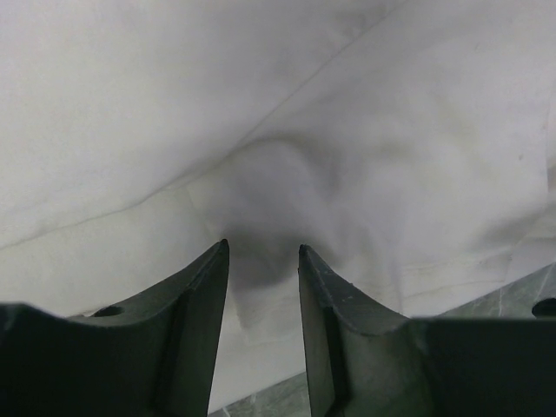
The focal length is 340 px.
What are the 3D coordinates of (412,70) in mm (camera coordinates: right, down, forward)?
(63, -65, 157)

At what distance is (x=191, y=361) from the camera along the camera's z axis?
0.288ft

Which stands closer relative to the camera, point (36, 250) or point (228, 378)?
point (36, 250)

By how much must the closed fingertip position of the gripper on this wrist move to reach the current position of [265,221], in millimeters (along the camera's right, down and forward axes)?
(1, -13, 9)

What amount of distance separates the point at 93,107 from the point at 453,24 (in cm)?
15.8

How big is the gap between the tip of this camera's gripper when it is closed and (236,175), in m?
0.035

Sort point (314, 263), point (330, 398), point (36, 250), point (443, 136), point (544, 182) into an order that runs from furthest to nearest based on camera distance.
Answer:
point (544, 182) → point (443, 136) → point (36, 250) → point (314, 263) → point (330, 398)

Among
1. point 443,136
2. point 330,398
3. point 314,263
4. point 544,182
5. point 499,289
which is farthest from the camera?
point 499,289

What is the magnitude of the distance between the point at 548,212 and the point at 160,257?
24.5cm

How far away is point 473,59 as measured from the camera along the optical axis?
163mm

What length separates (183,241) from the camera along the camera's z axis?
15.5 centimetres

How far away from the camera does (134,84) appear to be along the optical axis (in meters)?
0.125

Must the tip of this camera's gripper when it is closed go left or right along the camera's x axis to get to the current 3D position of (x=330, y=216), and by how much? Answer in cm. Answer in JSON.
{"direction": "right", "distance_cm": 3.3}

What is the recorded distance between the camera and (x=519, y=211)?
215mm

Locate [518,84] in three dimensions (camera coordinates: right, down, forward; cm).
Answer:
(12.7, -6.6, 17.7)

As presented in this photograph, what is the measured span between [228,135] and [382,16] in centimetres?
8.3

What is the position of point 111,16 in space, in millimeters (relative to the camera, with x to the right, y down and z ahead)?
(-57, -67, 116)

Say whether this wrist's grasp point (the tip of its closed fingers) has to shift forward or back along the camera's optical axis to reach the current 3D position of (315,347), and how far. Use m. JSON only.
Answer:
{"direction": "back", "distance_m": 0.064}

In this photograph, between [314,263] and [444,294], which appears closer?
[314,263]

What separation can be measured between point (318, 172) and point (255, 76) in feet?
0.172

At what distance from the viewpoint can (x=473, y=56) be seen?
0.534 ft

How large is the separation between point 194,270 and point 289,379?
0.466 ft

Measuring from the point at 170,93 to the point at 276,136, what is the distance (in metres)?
0.047

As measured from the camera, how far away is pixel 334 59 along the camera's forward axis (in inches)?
5.67

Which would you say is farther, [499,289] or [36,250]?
[499,289]

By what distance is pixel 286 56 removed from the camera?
0.137 meters

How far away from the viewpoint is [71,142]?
126 mm
